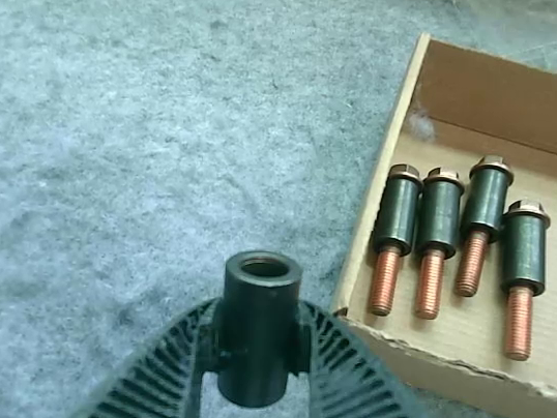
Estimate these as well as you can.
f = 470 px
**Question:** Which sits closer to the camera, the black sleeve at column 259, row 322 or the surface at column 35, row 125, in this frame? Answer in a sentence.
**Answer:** The black sleeve at column 259, row 322 is the nearer one.

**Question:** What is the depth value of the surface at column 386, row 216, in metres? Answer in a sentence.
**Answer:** It's about 0.21 m away.

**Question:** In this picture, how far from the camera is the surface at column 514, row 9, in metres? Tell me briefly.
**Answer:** Estimated at 0.32 m.

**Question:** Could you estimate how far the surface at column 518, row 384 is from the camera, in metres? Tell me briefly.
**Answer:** Around 0.14 m.

